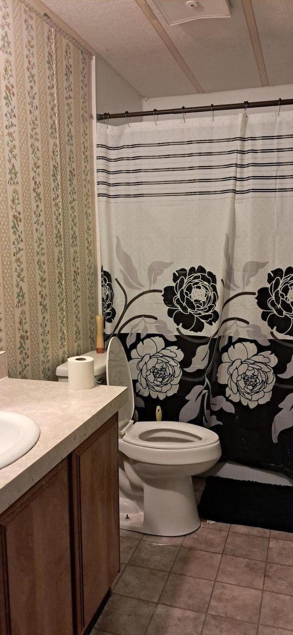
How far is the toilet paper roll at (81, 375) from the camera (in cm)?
162.0
